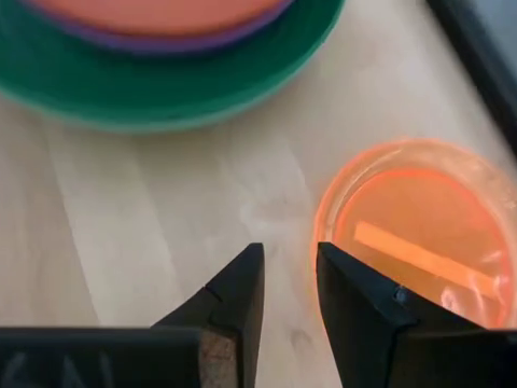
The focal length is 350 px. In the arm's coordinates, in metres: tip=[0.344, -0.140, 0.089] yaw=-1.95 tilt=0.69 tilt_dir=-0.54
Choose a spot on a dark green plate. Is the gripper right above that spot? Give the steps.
Dark green plate: at (141, 95)
Where the gripper would land: (249, 280)
Error right in the image ≈ -0.061 m
Error up in the image ≈ 0.085 m
Image right, in the arm's axes = (cos(yaw), sin(yaw)) = (cos(-1.95), sin(-1.95)) = (-0.370, -0.929)
Image up, in the arm's axes = (-sin(yaw), cos(yaw)) = (0.929, -0.370)
Move = error right × image right + error up × image up = -0.061 × (-0.370, -0.929) + 0.085 × (0.929, -0.370) = (0.102, 0.025) m
New position = tip + move = (0.344, -0.140) + (0.102, 0.025) = (0.446, -0.115) m
Distance to move = √(0.102² + 0.025²) = 0.105 m
Lined up (within 0.02 m)? 0.105 ≥ 0.02, so no
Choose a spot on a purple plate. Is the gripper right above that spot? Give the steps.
Purple plate: at (139, 44)
Where the gripper would land: (249, 280)
Error right in the image ≈ -0.064 m
Error up in the image ≈ 0.111 m
Image right, in the arm's axes = (cos(yaw), sin(yaw)) = (cos(-1.95), sin(-1.95)) = (-0.370, -0.929)
Image up, in the arm's axes = (-sin(yaw), cos(yaw)) = (0.929, -0.370)
Move = error right × image right + error up × image up = -0.064 × (-0.370, -0.929) + 0.111 × (0.929, -0.370) = (0.127, 0.018) m
New position = tip + move = (0.344, -0.140) + (0.127, 0.018) = (0.471, -0.122) m
Distance to move = √(0.127² + 0.018²) = 0.128 m
Lined up (within 0.02 m)? 0.128 ≥ 0.02, so no
